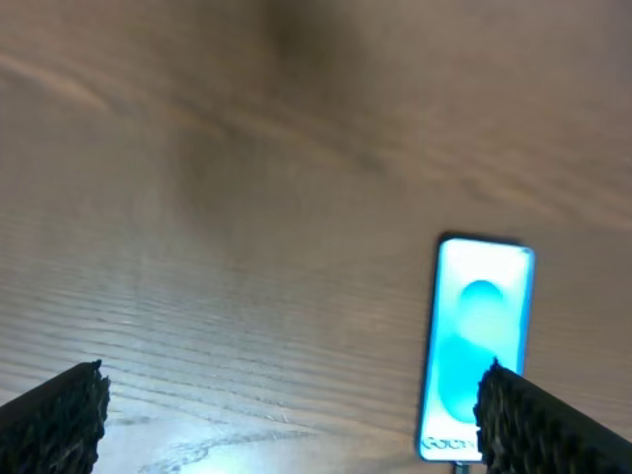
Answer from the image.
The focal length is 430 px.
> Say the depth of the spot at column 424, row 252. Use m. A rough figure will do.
It's about 0.31 m away.
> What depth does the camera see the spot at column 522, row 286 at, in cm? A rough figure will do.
Approximately 32 cm.
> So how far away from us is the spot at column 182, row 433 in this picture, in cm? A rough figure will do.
The depth is 26 cm.
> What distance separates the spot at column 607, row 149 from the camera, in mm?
I'd estimate 353 mm.
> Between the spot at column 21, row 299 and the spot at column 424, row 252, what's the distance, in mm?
That's roughly 257 mm.
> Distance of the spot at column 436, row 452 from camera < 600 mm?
Yes
